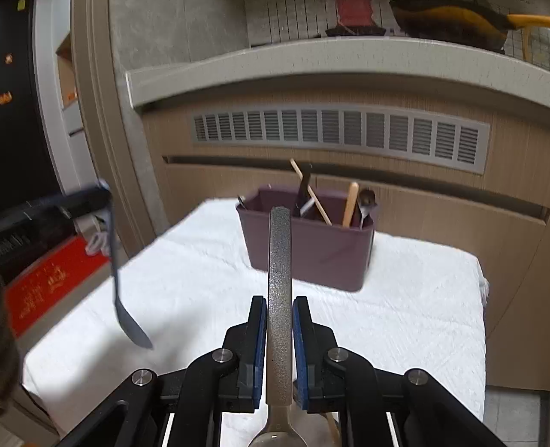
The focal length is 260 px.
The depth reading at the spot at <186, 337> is 303 millimetres.
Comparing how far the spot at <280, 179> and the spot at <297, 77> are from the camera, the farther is the spot at <280, 179>.
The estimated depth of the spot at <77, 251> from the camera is 1481 millimetres.
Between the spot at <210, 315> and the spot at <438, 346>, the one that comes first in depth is the spot at <438, 346>.
